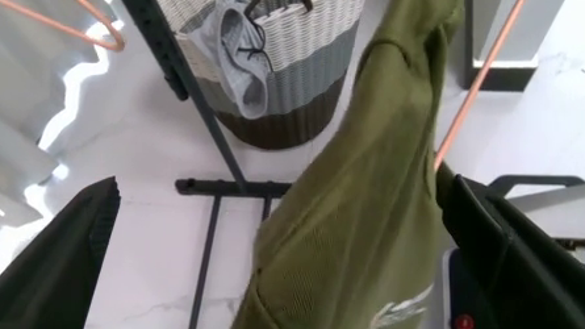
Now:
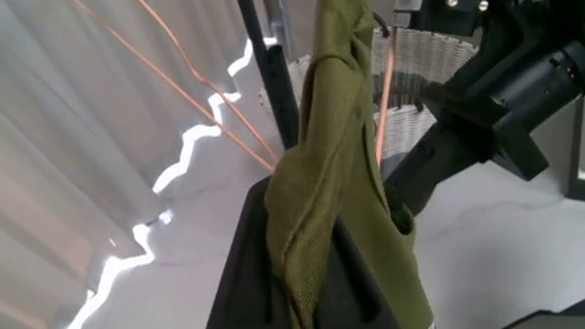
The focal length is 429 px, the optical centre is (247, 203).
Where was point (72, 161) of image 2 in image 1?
out of view
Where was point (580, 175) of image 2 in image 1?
[475, 63]
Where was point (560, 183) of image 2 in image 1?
[458, 75]
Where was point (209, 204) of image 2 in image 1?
[107, 151]
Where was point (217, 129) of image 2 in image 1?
[105, 64]
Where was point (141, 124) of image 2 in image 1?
[5, 69]
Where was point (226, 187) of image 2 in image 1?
[123, 129]
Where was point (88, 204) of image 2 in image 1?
out of view
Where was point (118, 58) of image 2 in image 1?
out of view
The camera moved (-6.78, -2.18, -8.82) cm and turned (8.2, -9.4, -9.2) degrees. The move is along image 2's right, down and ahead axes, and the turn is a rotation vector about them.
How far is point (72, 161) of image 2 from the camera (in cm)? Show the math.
In image 1: out of view, so can't triangulate
Depth by eye ≈ 119.7 cm
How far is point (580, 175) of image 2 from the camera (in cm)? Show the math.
In image 1: (475, 63)
Lens distortion: small
With the camera's turn undone = (475, 63) rotated by (-8.2, 9.4, 9.2) degrees = (582, 163)
Disparity in y = 163 - 175 = -12 px
Pixels from centre = 163 - 203 = -40 px
Depth = (focal length · move down - pixels from centre · move ahead) / disparity = (429 · (-2.18) - (-40) · (-8.82)) / (-12) = (-935.22 - 352.8) / (-12) = -1288.02 / (-12) = 107.3 cm
